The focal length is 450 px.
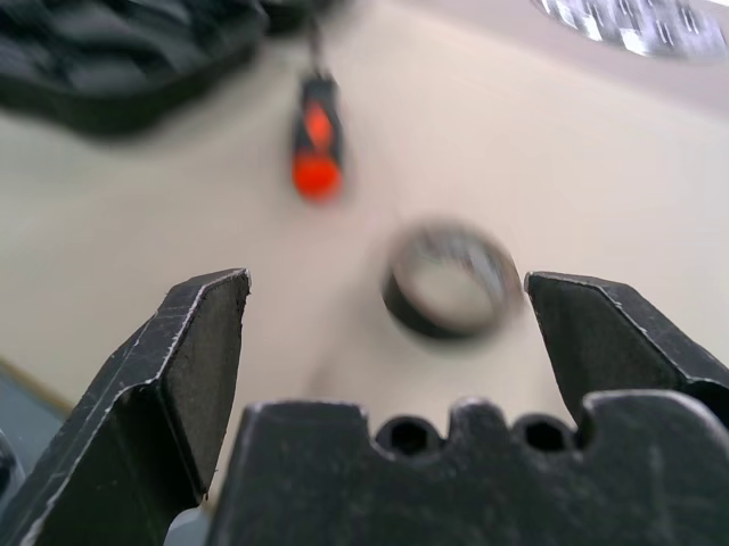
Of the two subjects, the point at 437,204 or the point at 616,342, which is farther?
the point at 437,204

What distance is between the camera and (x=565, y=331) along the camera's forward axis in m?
0.09

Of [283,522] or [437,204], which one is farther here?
[437,204]

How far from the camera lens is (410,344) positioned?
0.505 ft

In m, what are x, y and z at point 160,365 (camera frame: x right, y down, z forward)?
(-0.027, 0.013, 0.060)

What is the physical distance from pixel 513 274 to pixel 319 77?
0.16m

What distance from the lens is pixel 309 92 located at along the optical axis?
0.24 metres

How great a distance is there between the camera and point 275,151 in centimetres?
21.7

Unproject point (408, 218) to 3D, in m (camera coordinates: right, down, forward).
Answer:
(0.022, -0.023, 0.201)

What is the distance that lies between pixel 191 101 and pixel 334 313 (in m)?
0.15

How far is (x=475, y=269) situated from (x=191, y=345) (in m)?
0.14

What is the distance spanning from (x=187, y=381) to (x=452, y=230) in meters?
0.15

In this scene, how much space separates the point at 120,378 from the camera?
0.192 feet

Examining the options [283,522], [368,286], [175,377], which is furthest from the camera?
[368,286]

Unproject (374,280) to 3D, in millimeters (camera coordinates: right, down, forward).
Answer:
(6, 4, 172)

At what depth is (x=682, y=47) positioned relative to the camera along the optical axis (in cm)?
43.3

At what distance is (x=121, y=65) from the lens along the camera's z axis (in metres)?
0.22

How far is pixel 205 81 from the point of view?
0.24 m

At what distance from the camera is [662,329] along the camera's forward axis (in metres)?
0.07

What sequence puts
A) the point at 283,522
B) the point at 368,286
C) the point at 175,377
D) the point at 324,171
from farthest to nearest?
the point at 324,171, the point at 368,286, the point at 175,377, the point at 283,522

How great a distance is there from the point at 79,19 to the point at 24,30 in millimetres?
27

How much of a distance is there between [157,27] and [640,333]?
11.28 inches

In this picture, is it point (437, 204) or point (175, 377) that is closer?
point (175, 377)
